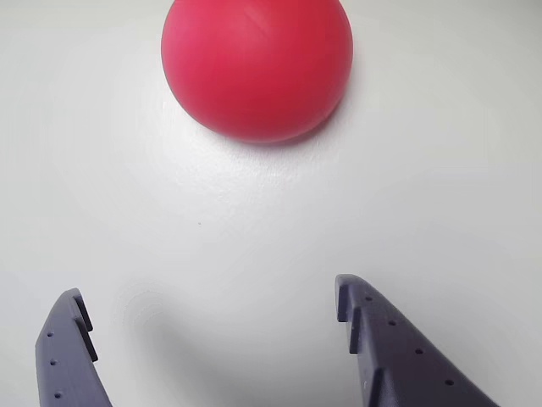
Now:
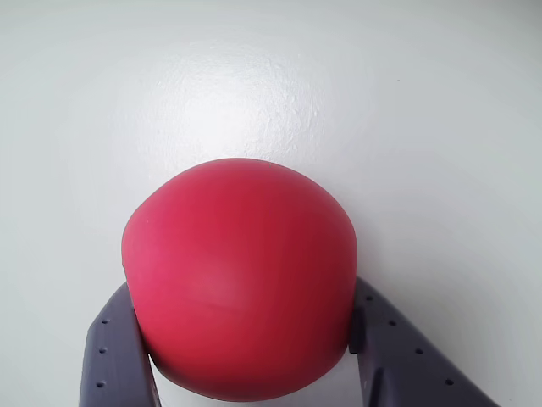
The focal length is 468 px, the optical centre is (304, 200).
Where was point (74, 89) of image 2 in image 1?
[100, 45]
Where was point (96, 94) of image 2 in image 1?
[120, 49]
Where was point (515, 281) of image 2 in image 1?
[497, 215]
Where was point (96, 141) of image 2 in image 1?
[118, 88]
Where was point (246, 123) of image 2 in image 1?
hidden
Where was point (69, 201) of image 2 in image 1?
[90, 141]
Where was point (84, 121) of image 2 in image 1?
[108, 72]
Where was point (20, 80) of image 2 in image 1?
[49, 40]
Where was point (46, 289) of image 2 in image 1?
[62, 225]
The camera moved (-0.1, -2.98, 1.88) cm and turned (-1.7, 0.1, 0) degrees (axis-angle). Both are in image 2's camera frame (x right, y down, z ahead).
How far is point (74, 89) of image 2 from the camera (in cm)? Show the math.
In image 1: (100, 45)
Lens distortion: too large to triangulate
Depth ≈ 15.2 cm
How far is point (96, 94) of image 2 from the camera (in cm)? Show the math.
In image 1: (120, 49)
Lens distortion: too large to triangulate
Depth ≈ 15.3 cm
